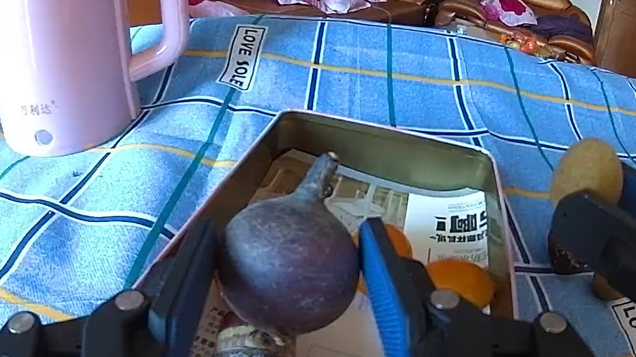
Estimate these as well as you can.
Treating the image as a 2D array with row 0 at the bottom, is the purple fruit near (289, 259) in a lower-numbered row than the pink kettle?
a: no b: yes
b
Which way must the camera pan, right or left, for the pink kettle to leave the frame without ever passing the middle?
a: right b: left
a
If someone blew on the pink kettle from the side facing away from the middle of the photo, which way would it drift in the image, right or left?
a: right b: left
a
With a close-up lens at one fixed working distance, which of the pink kettle or the purple fruit near (289, 259) would take more scanning to image completely?
a: the purple fruit b: the pink kettle
b
If this were one lens of a stereo pair, which would show the larger disparity between left and right images: the pink kettle or the purple fruit near (289, 259)?
a: the pink kettle b: the purple fruit
b
